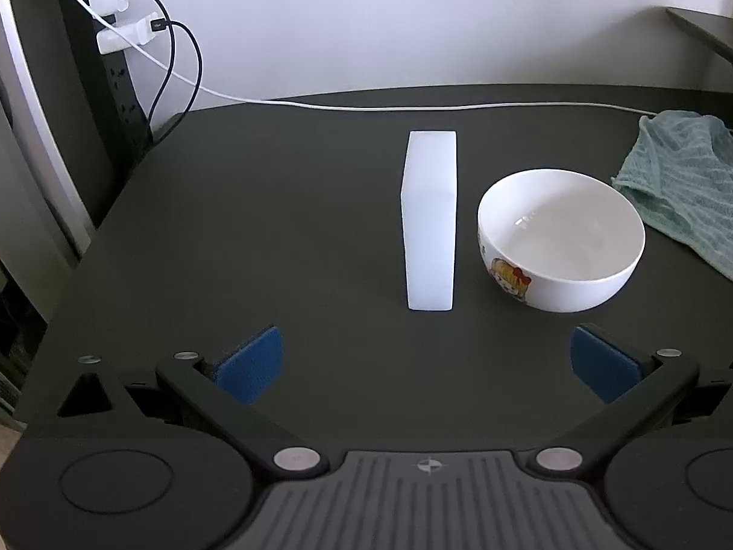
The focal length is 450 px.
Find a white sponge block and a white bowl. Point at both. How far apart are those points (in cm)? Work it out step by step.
White sponge block: pixel (430, 184), depth ≈ 24.2 cm
White bowl: pixel (560, 239), depth ≈ 33.0 cm
Offset across the image ≈ 10.4 cm
Depth offset = 33.0 − 24.2 = 8.8 cm
Straight-line distance = √(offset across the image² + depth offset²) = √(10.4² + 8.8²) = 13.6 cm
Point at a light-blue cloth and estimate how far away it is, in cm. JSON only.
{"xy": [691, 181], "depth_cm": 40.4}
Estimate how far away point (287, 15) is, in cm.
50.0
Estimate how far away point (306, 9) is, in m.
0.499
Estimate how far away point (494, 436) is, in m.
0.233
